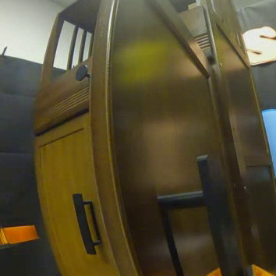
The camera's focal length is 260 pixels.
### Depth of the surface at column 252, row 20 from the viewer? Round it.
102 cm

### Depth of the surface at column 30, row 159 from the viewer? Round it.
135 cm

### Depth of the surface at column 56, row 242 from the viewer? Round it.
61 cm

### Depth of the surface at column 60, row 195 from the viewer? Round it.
60 cm

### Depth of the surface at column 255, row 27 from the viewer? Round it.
100 cm

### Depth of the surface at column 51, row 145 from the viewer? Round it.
65 cm

